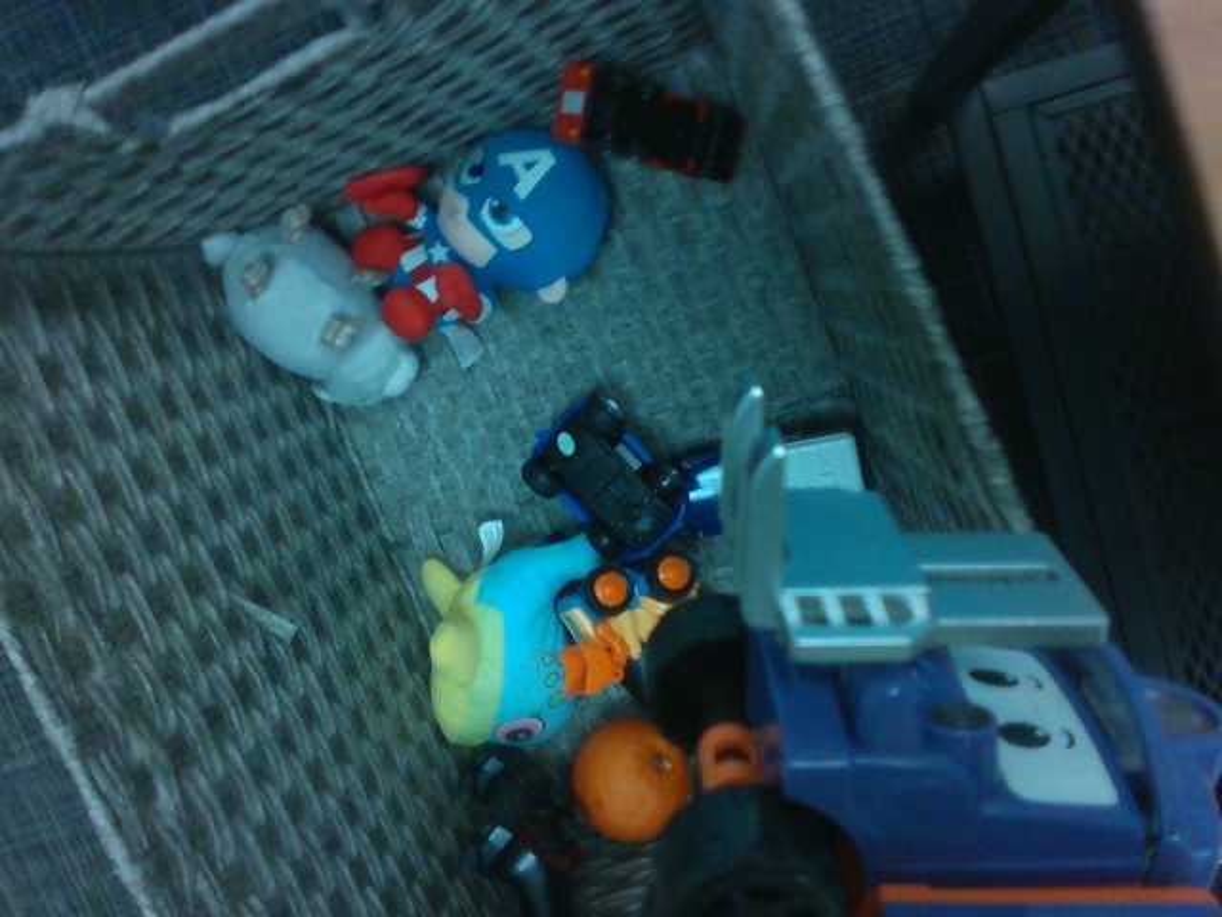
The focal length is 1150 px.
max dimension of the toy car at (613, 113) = 105 mm.
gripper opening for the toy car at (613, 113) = 38 mm.
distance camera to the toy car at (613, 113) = 610 mm.
